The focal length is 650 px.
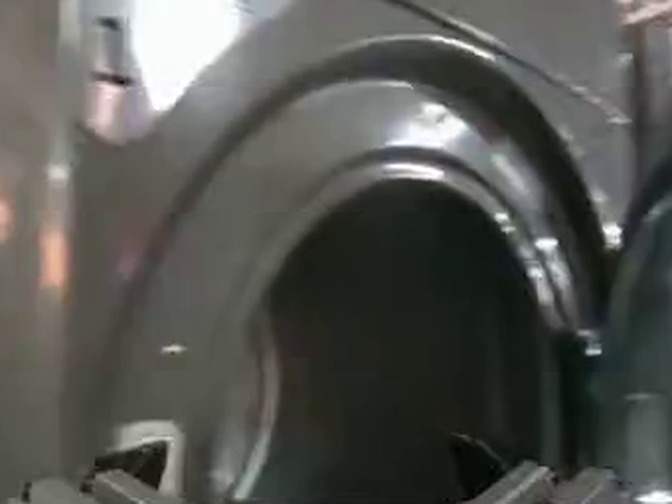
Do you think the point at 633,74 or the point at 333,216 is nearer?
the point at 333,216

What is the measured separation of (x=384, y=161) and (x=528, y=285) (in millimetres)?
222

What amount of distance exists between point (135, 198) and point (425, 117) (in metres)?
0.248

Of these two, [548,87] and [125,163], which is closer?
[125,163]

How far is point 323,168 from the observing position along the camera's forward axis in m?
0.412

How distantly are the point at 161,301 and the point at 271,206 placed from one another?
0.092m

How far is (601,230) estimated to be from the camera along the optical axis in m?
0.626

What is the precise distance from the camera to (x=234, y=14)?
348 millimetres

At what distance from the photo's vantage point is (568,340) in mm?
615

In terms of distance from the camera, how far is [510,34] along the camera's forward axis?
54.5 cm

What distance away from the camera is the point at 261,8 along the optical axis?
361 mm

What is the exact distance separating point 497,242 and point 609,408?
191 mm

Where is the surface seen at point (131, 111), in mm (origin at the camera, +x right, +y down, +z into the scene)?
(-96, -66, 305)

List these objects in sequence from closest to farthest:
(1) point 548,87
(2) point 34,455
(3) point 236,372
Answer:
1. (2) point 34,455
2. (3) point 236,372
3. (1) point 548,87

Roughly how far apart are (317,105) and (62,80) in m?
0.155

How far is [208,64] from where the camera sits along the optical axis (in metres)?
0.335

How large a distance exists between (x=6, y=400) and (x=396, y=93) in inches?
12.13

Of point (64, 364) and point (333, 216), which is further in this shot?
point (333, 216)

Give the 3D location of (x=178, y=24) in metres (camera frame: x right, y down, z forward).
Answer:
(-0.078, -0.111, 0.325)

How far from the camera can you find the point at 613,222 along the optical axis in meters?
0.662

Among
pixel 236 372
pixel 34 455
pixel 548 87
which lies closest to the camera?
pixel 34 455

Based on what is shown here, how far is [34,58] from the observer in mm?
283

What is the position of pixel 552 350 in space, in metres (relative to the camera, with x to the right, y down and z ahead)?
(0.199, 0.092, 0.614)
